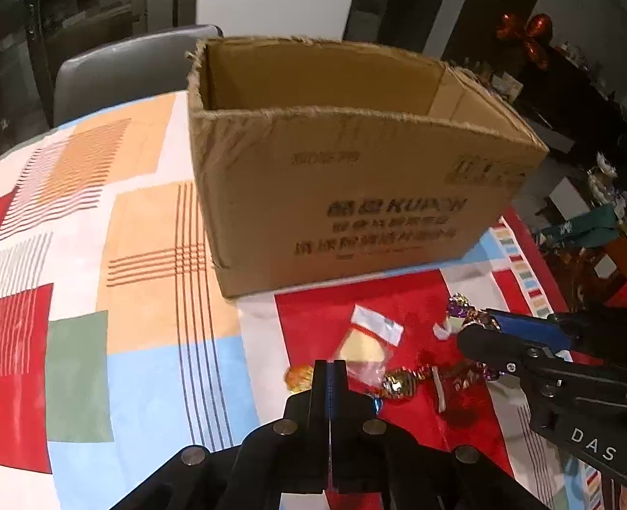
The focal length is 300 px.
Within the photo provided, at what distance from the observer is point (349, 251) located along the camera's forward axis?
0.678 ft

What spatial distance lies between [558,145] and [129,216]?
3.587 metres

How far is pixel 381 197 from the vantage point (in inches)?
6.48

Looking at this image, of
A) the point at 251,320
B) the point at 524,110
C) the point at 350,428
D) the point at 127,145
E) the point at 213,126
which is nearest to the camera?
the point at 350,428

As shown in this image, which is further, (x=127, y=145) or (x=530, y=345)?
(x=127, y=145)

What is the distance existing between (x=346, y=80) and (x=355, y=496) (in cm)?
33.1

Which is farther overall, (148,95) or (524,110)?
(524,110)

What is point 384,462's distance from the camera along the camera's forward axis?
2.41 inches

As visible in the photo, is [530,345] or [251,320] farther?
[251,320]

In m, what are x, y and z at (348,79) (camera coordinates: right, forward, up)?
(0.029, 0.235, 0.161)

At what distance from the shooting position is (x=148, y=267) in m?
0.229

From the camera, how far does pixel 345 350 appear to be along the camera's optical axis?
203 mm

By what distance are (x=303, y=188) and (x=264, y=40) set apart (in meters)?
0.150

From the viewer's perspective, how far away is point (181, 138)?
13.30 inches

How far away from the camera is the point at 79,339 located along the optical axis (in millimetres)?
181

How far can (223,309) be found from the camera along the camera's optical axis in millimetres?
217

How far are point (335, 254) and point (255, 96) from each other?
6.08 inches

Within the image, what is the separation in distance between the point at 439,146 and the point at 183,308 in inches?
8.11

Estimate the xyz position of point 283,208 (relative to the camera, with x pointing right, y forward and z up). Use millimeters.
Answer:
(-15, 154, 24)

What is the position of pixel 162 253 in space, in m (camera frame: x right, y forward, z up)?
(-0.133, 0.238, 0.005)

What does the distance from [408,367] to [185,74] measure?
576mm

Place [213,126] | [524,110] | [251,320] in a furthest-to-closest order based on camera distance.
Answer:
[524,110] > [251,320] > [213,126]

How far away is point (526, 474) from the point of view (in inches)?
6.15
